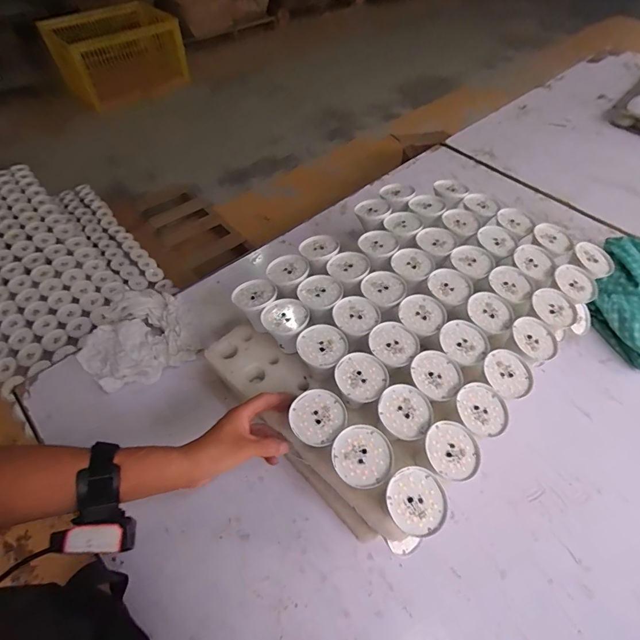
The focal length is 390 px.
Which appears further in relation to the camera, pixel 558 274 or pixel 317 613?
pixel 558 274

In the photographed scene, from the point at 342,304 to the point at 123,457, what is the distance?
324 mm

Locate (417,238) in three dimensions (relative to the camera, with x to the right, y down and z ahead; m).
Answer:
(0.161, -0.134, 0.634)

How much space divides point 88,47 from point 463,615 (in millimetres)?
2968

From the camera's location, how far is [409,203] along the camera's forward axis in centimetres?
69.6

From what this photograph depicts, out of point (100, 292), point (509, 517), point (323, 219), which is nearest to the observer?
point (509, 517)

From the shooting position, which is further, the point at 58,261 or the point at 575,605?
the point at 58,261

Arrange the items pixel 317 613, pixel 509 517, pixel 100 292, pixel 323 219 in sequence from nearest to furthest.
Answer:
1. pixel 317 613
2. pixel 509 517
3. pixel 323 219
4. pixel 100 292

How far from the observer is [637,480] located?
58.4 centimetres

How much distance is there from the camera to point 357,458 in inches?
16.49

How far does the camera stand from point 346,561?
518mm

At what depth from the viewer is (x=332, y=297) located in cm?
55.9

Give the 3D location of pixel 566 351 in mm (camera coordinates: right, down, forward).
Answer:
(450, 58, 705)

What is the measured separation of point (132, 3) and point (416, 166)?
6.959ft

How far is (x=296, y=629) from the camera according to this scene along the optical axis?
47.1cm

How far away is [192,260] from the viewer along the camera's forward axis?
1.930 meters

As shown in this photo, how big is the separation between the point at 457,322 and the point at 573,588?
0.378m

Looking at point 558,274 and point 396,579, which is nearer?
point 396,579

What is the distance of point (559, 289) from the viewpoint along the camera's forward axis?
57.2cm

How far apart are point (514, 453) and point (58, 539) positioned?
590 millimetres

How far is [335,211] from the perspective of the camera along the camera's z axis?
95.6 centimetres

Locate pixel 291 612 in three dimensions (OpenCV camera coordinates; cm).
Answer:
(-3.5, 36.4, 48.2)

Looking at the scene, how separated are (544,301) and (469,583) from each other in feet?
1.287
